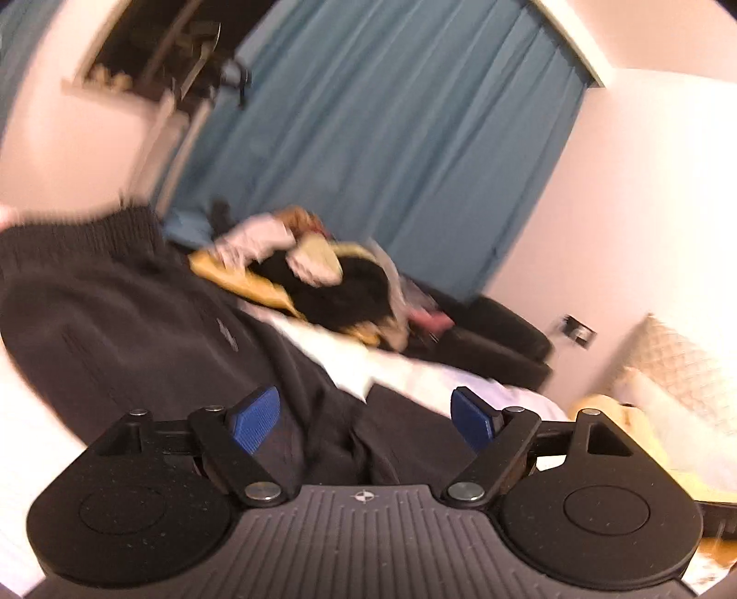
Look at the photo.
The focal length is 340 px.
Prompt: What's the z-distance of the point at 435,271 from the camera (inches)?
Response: ~72.2 in.

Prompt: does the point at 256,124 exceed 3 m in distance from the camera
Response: No.

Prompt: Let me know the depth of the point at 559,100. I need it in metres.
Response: ~1.553 m.

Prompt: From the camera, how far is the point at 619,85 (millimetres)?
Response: ~1356 mm.

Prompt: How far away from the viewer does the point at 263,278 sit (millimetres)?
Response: ~1057 mm.

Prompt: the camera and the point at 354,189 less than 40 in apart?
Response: No.

